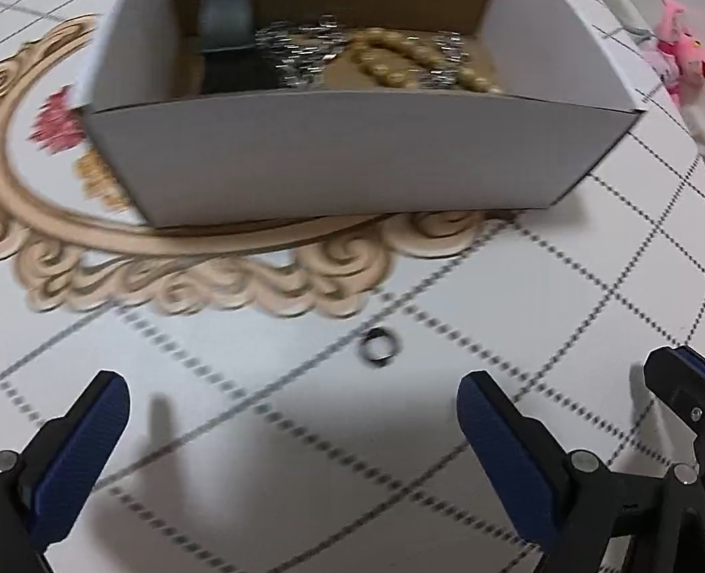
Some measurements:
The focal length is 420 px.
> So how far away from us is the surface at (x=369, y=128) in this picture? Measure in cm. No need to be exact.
11 centimeters
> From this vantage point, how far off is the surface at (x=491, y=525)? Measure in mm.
132 millimeters
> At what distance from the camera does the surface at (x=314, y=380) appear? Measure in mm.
140 millimeters
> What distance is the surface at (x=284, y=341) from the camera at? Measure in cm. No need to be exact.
14 centimeters
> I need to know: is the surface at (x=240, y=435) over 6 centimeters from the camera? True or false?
True
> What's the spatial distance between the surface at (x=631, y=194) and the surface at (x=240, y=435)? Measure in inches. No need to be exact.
9 inches
